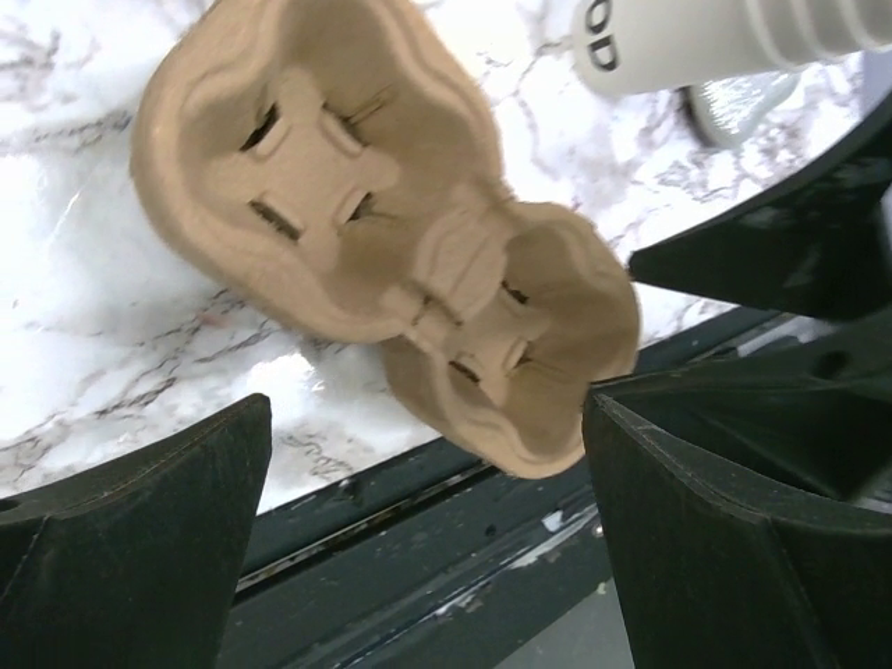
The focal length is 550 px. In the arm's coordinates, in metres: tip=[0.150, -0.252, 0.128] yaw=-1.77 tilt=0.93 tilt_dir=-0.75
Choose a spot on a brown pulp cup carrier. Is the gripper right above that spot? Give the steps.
Brown pulp cup carrier: at (317, 163)
Going straight down, the gripper lands at: (285, 357)
Offset right in the picture ≈ 0.001 m
Offset up in the picture ≈ 0.078 m
Picture right, in the arm's axes = (cos(yaw), sin(yaw)) = (cos(-1.77), sin(-1.77)) = (-0.198, -0.980)
Picture up, in the arm's axes = (-sin(yaw), cos(yaw)) = (0.980, -0.198)
Move = offset right × picture right + offset up × picture up = 0.001 × (-0.198, -0.980) + 0.078 × (0.980, -0.198) = (0.076, -0.016) m
New position = tip + move = (0.150, -0.252) + (0.076, -0.016) = (0.226, -0.268) m
Distance to move = √(0.076² + (-0.016)²) = 0.078 m
Lined up (within 0.02 m)? 0.078 ≥ 0.02, so no
